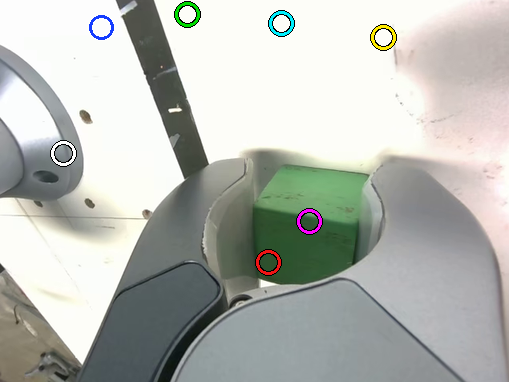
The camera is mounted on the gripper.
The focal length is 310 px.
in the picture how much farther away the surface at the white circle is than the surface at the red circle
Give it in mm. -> Roughly 64 mm farther from the camera.
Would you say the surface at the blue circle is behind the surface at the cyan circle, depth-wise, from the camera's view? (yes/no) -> Yes.
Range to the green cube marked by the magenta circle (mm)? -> Estimated at 111 mm.
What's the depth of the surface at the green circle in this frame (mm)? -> Close to 130 mm.
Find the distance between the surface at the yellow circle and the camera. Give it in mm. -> The camera is 112 mm from the surface at the yellow circle.
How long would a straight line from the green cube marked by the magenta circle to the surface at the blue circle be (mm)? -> That's roughly 133 mm.
